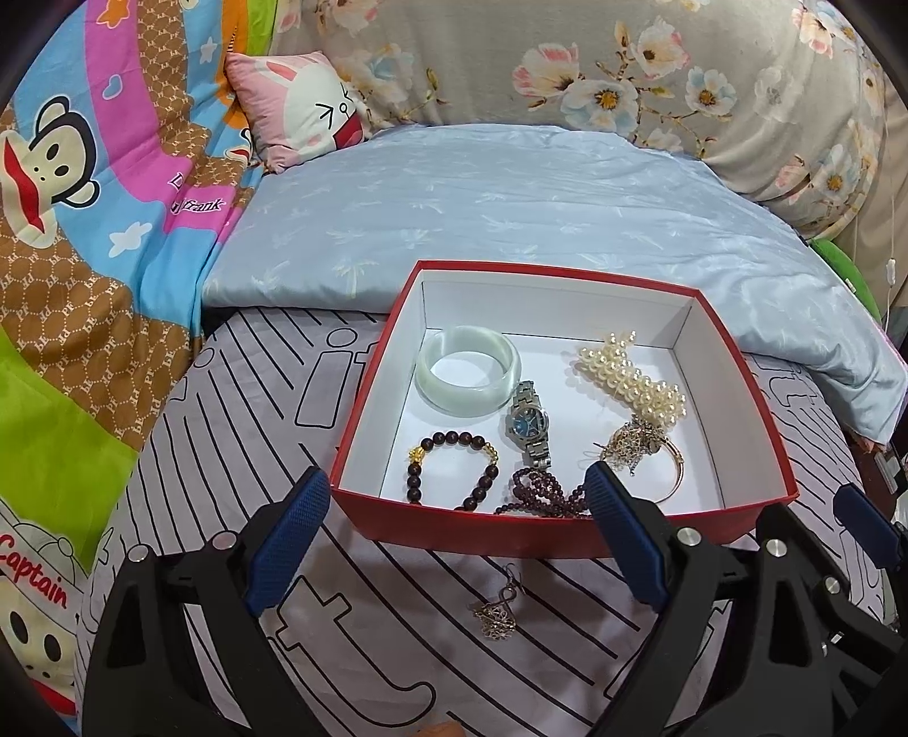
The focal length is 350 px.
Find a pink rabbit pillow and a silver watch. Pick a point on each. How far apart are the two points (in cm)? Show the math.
Pink rabbit pillow: at (298, 106), depth ≈ 56.2 cm
Silver watch: at (525, 423), depth ≈ 20.9 cm
Offset across the image ≈ 73.8 cm
Depth offset = 56.2 − 20.9 = 35.3 cm
Total distance = √(offset across the image² + depth offset²) = √(73.8² + 35.3²) = 81.8 cm
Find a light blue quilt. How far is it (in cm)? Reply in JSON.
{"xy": [335, 231], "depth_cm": 35.2}
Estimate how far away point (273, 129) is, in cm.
55.7
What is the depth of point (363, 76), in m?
0.701
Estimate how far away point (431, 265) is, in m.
0.252
